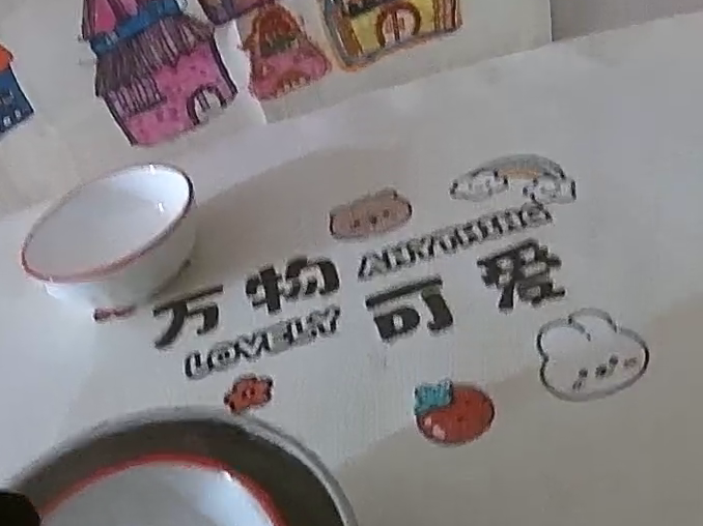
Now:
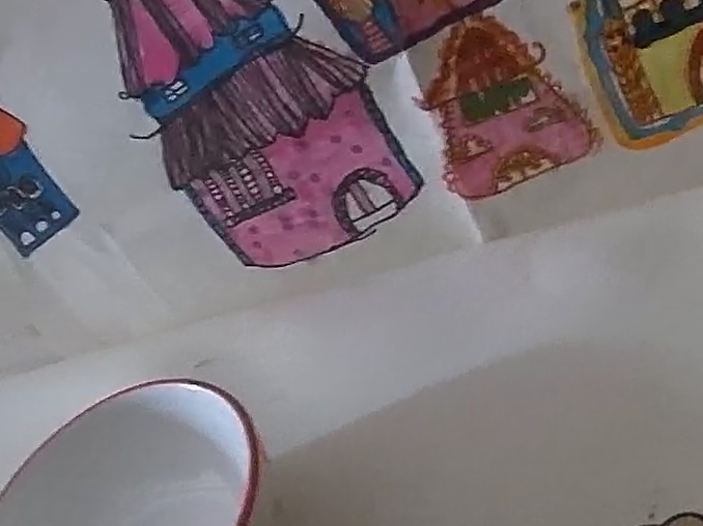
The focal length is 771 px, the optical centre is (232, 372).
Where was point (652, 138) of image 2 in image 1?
[357, 65]
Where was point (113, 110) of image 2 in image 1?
[71, 47]
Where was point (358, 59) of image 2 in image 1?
[210, 24]
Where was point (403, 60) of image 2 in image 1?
[233, 24]
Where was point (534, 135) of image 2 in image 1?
[297, 64]
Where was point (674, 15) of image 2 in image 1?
[369, 3]
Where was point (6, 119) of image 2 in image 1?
[1, 52]
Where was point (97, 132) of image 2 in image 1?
[58, 60]
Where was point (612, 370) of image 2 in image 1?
[343, 155]
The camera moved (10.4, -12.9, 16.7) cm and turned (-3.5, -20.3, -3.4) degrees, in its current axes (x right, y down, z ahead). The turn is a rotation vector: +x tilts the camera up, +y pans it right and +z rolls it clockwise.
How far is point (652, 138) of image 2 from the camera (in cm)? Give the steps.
In image 1: (357, 65)
Lens distortion: too large to triangulate
Estimated depth ~ 19.3 cm
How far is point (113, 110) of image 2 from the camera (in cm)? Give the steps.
In image 1: (71, 47)
Lens distortion: too large to triangulate
Estimated depth ~ 23.8 cm
